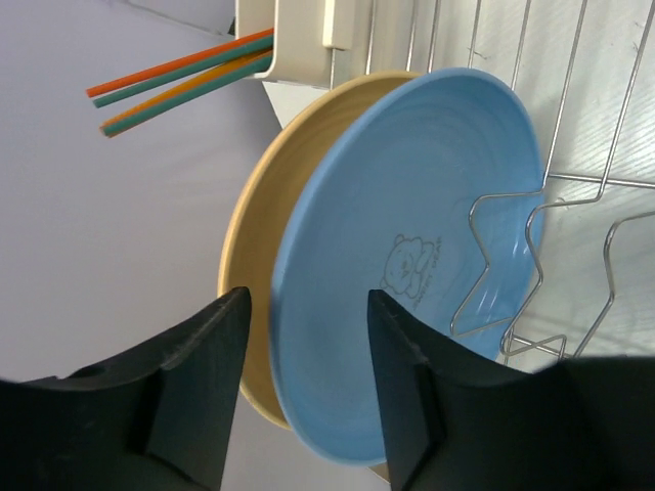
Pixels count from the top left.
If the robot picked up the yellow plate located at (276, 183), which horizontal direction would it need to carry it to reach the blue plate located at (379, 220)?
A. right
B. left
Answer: A. right
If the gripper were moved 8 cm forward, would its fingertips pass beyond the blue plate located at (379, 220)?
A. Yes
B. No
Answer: A. Yes
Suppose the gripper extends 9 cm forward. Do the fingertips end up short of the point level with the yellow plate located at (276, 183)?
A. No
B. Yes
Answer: A. No
